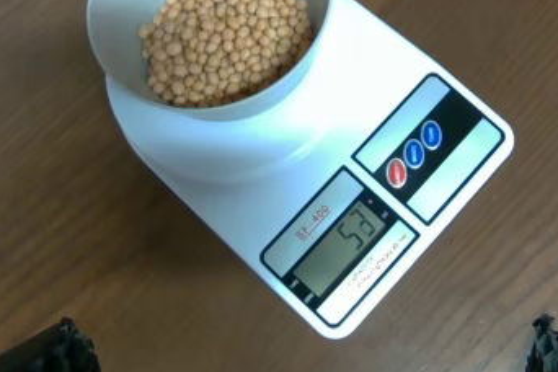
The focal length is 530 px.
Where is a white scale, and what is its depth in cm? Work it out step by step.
Location: (330, 181)
Opposite edges: (211, 225), (391, 27)
Span in the image = √((391 - 211)² + (225 - 27)²) = 268 px
Real span ≈ 15.1 cm
Distance = focal length · real span / span in the image = 530 · 15.1 / 268 = 29.9 cm
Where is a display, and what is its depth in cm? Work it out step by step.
Location: (351, 235)
Opposite edges: (307, 284), (373, 212)
Span in the image = √((373 - 307)² + (284 - 212)²) = 98 px
Real span ≈ 5.1 cm
Distance = focal length · real span / span in the image = 530 · 5.1 / 98 = 27.6 cm
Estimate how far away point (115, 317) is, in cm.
30.0
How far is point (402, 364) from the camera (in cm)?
27.9
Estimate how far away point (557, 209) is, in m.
0.292
